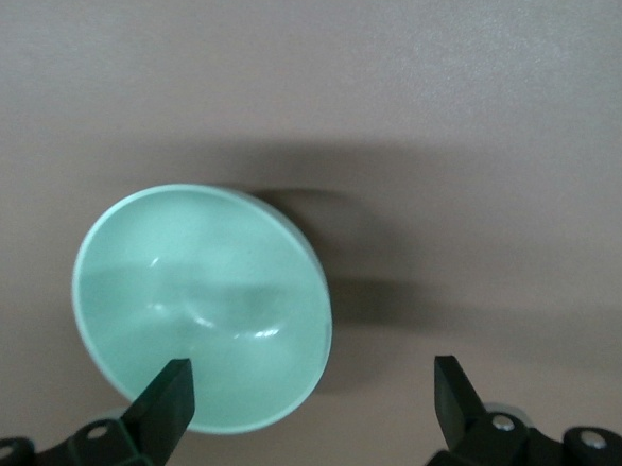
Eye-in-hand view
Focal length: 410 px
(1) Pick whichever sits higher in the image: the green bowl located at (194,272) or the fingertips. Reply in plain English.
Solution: In the image, the green bowl located at (194,272) appears higher than the fingertips.
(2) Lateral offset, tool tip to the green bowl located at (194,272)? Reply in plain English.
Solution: With respect to the gripper tips, the lateral displacement of the green bowl is 0.079 metres left.
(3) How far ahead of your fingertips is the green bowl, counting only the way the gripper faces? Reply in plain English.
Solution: Projected onto the approach axis, the distance from the fingertips to the green bowl comes to 0.091 metres.
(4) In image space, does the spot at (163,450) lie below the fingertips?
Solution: Yes.
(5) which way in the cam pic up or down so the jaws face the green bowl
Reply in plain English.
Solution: Going by the hand-eye camera, the hand must shift toward the green bowl up.
